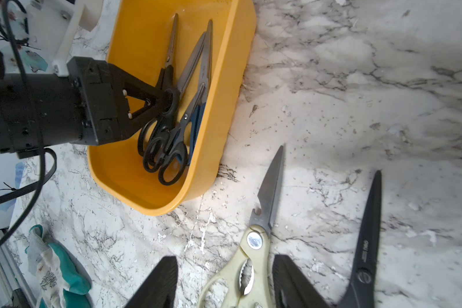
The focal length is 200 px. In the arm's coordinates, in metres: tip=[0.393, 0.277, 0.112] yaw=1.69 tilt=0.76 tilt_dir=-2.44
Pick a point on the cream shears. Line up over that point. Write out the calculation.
Cream shears: at (254, 241)
Where the gripper would land: (269, 231)
Error right in the picture ≈ -0.013 m
Error up in the picture ≈ -0.009 m
Picture right, in the arm's axes = (cos(yaw), sin(yaw)) = (cos(1.69), sin(1.69)) = (-0.119, 0.993)
Picture up, in the arm's axes = (-sin(yaw), cos(yaw)) = (-0.993, -0.119)
Move = error right × picture right + error up × picture up = -0.013 × (-0.119, 0.993) + (-0.009) × (-0.993, -0.119) = (0.010, -0.012) m
Target = tip + move = (0.393, 0.277) + (0.010, -0.012) = (0.403, 0.265) m
Length of the move = √(0.010² + (-0.012)²) = 0.016 m
Lined up to begin with (within 0.02 m)? 0.016 < 0.02, so yes
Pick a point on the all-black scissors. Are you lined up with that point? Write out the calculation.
All-black scissors: at (368, 241)
Where the gripper would land: (269, 231)
Error right in the picture ≈ 0.075 m
Error up in the picture ≈ 0.001 m
Picture right, in the arm's axes = (cos(yaw), sin(yaw)) = (cos(1.69), sin(1.69)) = (-0.119, 0.993)
Picture up, in the arm's axes = (-sin(yaw), cos(yaw)) = (-0.993, -0.119)
Move = error right × picture right + error up × picture up = 0.075 × (-0.119, 0.993) + 0.001 × (-0.993, -0.119) = (-0.010, 0.074) m
Target = tip + move = (0.393, 0.277) + (-0.010, 0.074) = (0.383, 0.351) m
Length of the move = √((-0.010)² + 0.074²) = 0.075 m
Lined up (within 0.02 m)? 0.075 ≥ 0.02, so no
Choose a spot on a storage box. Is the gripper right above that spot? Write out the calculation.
Storage box: at (120, 165)
Where the gripper would land: (269, 231)
Error right in the picture ≈ -0.166 m
Error up in the picture ≈ 0.060 m
Picture right, in the arm's axes = (cos(yaw), sin(yaw)) = (cos(1.69), sin(1.69)) = (-0.119, 0.993)
Picture up, in the arm's axes = (-sin(yaw), cos(yaw)) = (-0.993, -0.119)
Move = error right × picture right + error up × picture up = -0.166 × (-0.119, 0.993) + 0.060 × (-0.993, -0.119) = (-0.040, -0.172) m
Target = tip + move = (0.393, 0.277) + (-0.040, -0.172) = (0.353, 0.105) m
Length of the move = √((-0.040)² + (-0.172)²) = 0.177 m
Lined up (within 0.02 m)? 0.177 ≥ 0.02, so no
